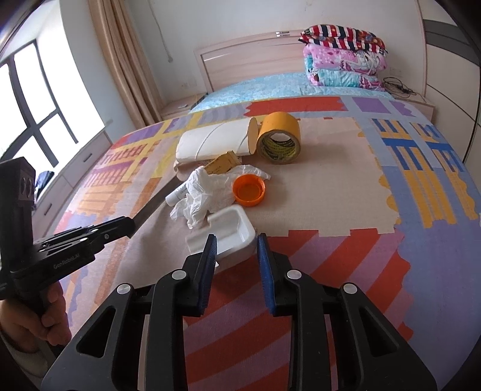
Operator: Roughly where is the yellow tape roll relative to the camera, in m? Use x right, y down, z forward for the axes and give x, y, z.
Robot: (0.053, -0.076, 0.232)
